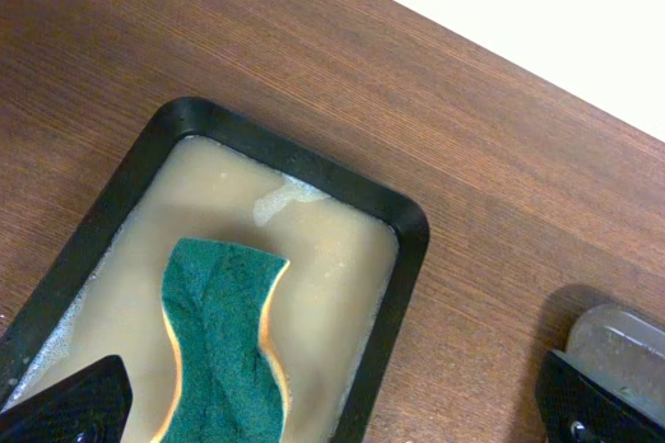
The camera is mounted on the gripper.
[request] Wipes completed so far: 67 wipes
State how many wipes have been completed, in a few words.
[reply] 67 wipes
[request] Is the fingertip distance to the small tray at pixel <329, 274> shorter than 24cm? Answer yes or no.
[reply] yes
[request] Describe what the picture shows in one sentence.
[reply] A green scrubbing sponge with a yellow-orange edge lies in a black tray of cloudy, slightly foamy liquid on a brown wood-grain surface, with black gripper tips at the lower edges and a clear container at the right.
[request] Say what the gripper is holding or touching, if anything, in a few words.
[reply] It doesn't appear to hold anything.
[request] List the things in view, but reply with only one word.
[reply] Sponge
